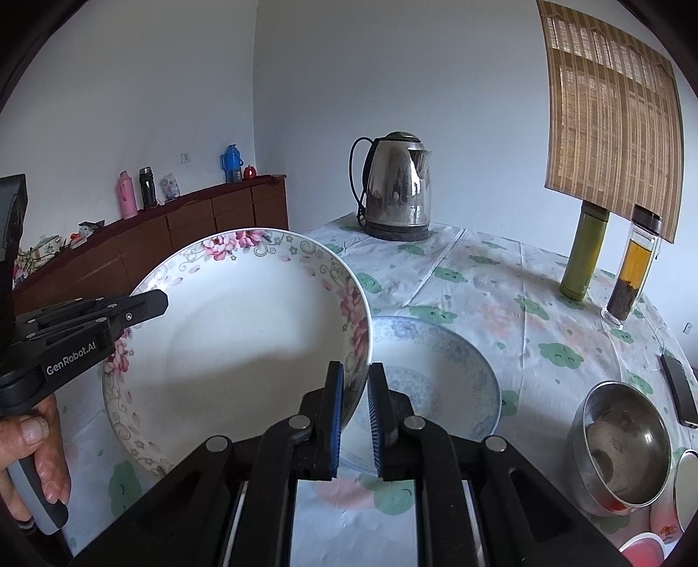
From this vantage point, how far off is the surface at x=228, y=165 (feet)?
Roughly 6.7 ft.
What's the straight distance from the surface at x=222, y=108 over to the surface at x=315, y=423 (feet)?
Roughly 9.1 ft.
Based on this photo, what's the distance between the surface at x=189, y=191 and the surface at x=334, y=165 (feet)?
Roughly 4.2 ft.
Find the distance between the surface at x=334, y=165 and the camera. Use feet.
Roughly 6.5 ft.
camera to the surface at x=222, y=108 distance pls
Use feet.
Roughly 5.9 ft.
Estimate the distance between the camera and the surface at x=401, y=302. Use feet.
Roughly 1.2 ft.
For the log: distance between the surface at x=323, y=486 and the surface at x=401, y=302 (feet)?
Roughly 0.9 ft.
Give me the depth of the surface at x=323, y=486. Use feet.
Roughly 0.5 ft.
